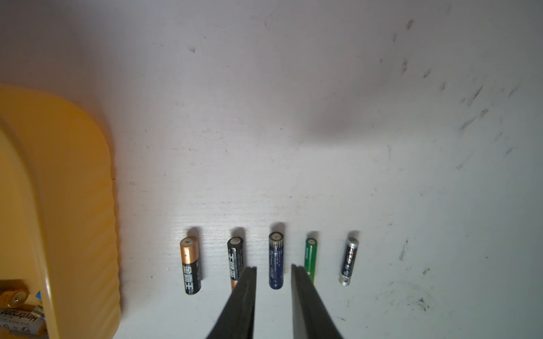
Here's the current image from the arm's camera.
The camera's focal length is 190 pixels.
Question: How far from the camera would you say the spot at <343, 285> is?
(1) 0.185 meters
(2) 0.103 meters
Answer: (1) 0.185 meters

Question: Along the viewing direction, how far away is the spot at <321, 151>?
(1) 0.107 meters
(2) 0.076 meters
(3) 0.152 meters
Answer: (3) 0.152 meters

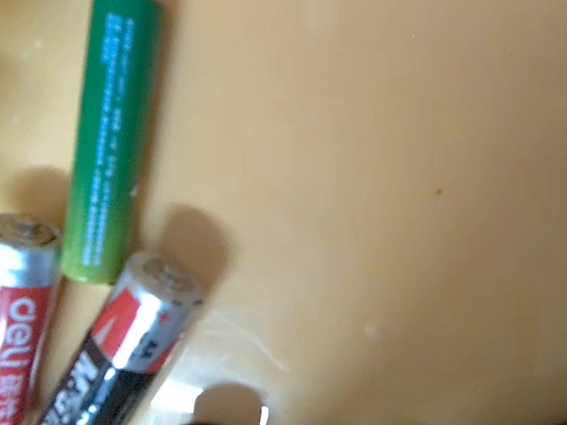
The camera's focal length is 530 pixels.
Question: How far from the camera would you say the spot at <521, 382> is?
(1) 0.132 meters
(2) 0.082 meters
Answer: (2) 0.082 meters

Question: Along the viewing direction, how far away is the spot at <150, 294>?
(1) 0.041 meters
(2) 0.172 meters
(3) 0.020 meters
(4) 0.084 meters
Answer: (4) 0.084 meters

